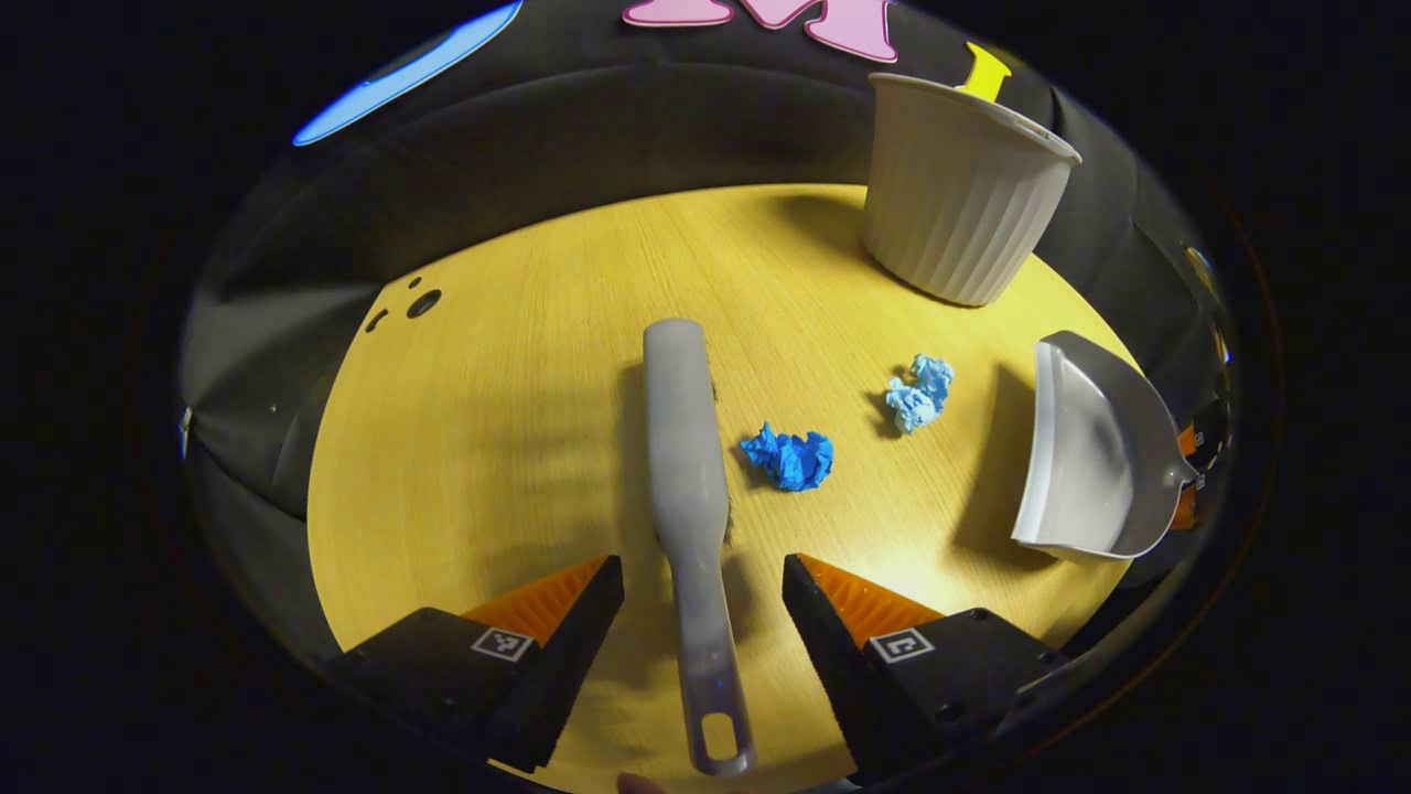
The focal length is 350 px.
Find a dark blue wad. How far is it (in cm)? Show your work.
Pixel: (788, 458)
Endpoints: (741, 450), (830, 467)
Apparent span = sqrt((830 - 741)**2 + (467 - 450)**2) = 91 px
Physical span ~ 5.0 cm
Depth = focal length * physical span / apparent span = 350 * 5.0 / 91 = 19.2 cm
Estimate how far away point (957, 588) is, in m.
0.14
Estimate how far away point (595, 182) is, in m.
0.34
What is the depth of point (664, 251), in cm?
33.5
